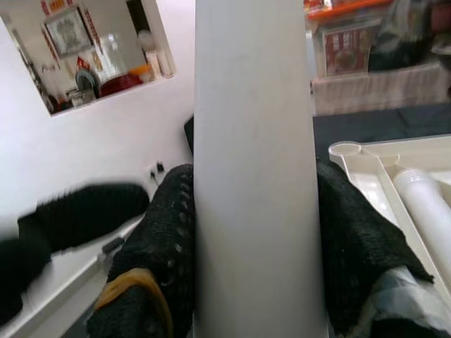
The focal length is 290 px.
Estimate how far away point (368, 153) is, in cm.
45.4
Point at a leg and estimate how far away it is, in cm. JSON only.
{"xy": [254, 161], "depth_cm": 6.9}
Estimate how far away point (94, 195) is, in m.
0.15
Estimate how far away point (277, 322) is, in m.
0.07
